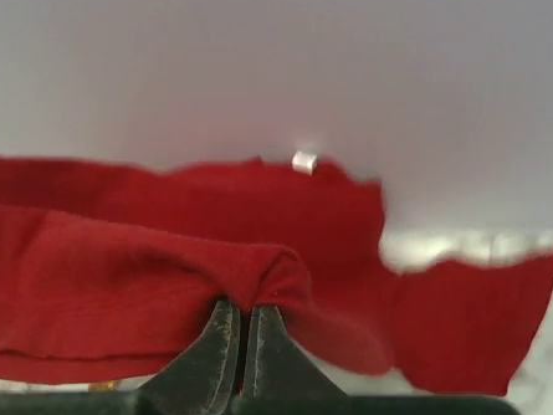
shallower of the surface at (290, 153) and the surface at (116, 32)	the surface at (116, 32)
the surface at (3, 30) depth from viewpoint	52.1 cm
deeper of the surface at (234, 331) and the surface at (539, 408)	the surface at (539, 408)
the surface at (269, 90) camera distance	52.1 cm
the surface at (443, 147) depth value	53.9 cm
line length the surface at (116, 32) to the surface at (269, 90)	16.4 cm
